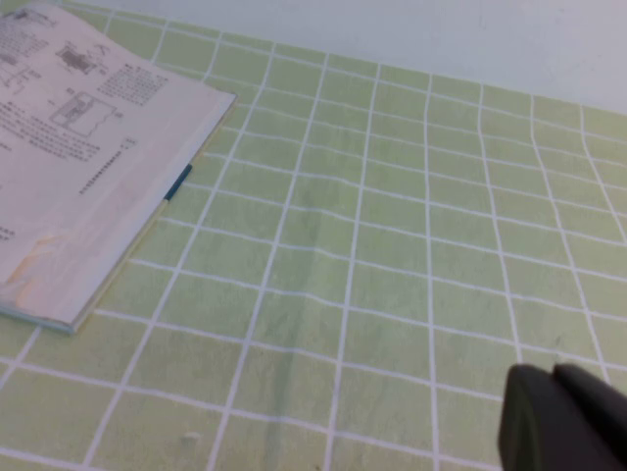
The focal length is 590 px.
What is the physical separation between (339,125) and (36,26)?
0.240 meters

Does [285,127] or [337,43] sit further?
[337,43]

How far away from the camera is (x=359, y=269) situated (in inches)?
14.16

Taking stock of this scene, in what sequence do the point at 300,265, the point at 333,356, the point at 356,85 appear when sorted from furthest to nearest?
the point at 356,85
the point at 300,265
the point at 333,356

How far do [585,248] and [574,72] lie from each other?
9.11 inches

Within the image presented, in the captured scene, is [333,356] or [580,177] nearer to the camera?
[333,356]

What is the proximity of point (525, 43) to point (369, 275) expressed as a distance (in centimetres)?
32.4

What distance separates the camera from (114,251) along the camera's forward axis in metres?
0.332

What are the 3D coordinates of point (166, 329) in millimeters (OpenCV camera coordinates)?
(-73, 41, 301)

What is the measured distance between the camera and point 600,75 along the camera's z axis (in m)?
0.567

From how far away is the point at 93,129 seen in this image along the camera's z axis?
40.0 cm

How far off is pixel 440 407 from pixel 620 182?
312mm

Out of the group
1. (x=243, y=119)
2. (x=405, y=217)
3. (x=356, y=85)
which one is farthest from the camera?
(x=356, y=85)

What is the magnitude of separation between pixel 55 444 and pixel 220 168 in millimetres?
218

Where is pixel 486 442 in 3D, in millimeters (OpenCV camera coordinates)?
(83, 92, 286)

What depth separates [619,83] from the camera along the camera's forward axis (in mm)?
572

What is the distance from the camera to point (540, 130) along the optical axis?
541 millimetres

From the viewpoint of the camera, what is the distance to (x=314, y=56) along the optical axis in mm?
555

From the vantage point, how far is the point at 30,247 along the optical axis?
0.317 m

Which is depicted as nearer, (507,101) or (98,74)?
(98,74)

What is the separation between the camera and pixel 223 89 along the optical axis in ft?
1.621

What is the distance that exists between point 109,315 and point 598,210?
36.3 centimetres

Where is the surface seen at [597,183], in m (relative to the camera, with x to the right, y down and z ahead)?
(0.233, -0.053, 0.490)
